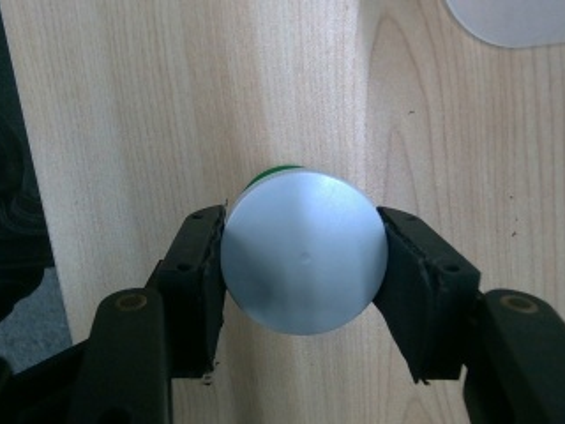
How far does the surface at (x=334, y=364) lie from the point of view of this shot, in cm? 15.4 centimetres, roughly.
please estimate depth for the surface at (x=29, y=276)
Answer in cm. It's roughly 39.3 centimetres from the lens.
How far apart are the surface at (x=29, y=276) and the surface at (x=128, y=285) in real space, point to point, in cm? Roughly 32.6 centimetres in a straight line.
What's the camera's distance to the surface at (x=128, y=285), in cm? Maybe 14.6 centimetres.
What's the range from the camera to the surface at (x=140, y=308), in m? It's about 0.065 metres away.
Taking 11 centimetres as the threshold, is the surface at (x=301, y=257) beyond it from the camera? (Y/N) N
